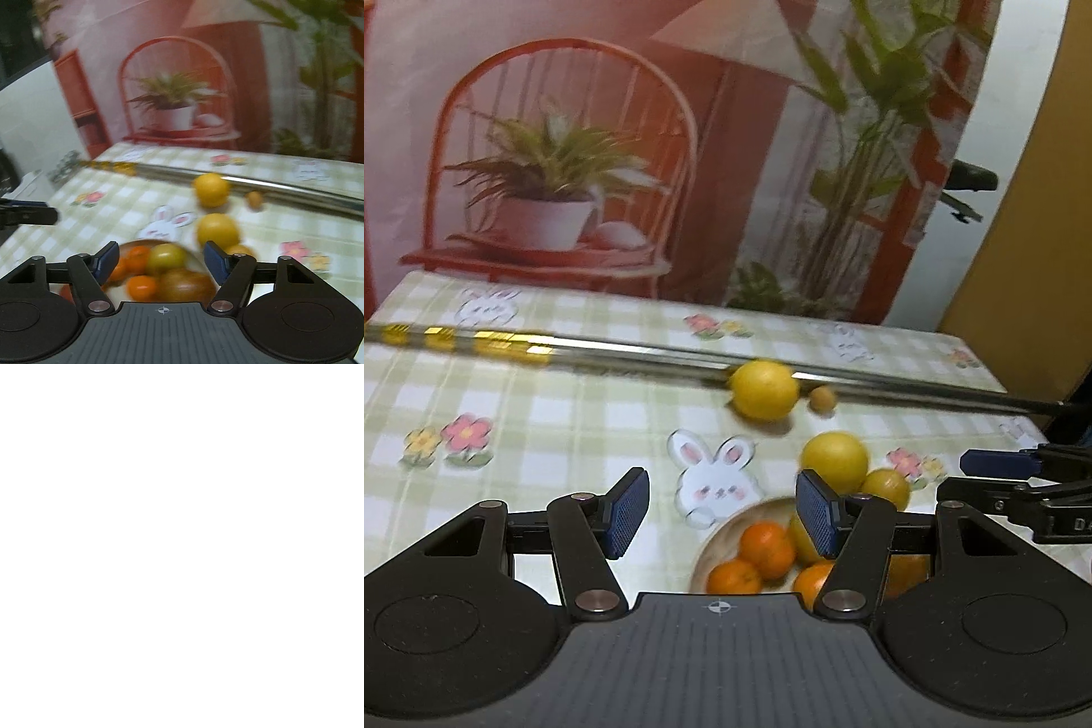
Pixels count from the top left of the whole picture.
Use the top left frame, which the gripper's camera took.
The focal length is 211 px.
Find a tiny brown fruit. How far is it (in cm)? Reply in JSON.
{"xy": [254, 199], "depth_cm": 30.2}
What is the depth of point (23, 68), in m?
1.015
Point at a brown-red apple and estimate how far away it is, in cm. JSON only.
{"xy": [185, 285], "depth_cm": 18.0}
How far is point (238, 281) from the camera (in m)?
0.073
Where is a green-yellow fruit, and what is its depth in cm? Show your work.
Pixel: (166, 256)
Edge pixels: (148, 259), (187, 257)
Size in pixels = √((187 − 148)² + (259 − 257)²) = 39 px
Real size ≈ 4.6 cm
Distance = focal length × real size / size in pixels = 211 × 4.6 / 39 = 24.9 cm
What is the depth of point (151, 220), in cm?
35.6
